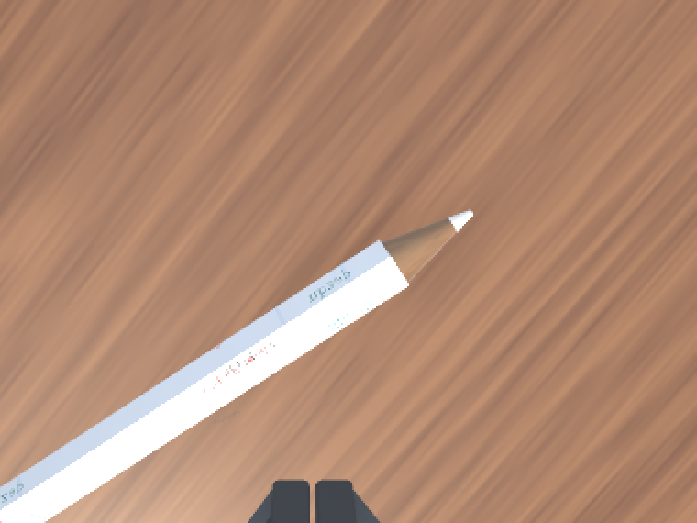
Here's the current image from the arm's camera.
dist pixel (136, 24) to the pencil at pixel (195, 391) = 67mm
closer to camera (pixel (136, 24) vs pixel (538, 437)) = Pixel (136, 24)
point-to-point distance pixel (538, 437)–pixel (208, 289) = 72mm
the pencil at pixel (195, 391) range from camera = 150mm
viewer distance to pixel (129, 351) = 157mm
